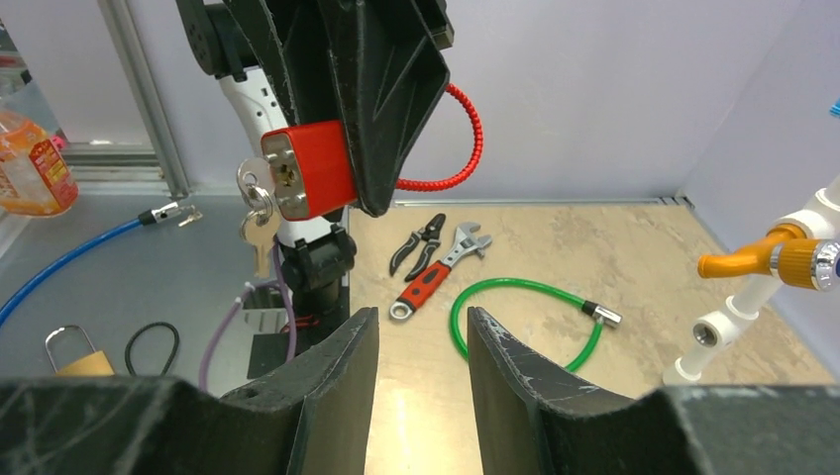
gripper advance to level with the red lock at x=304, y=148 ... 1.8 in
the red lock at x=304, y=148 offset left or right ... Left by 1.6 in
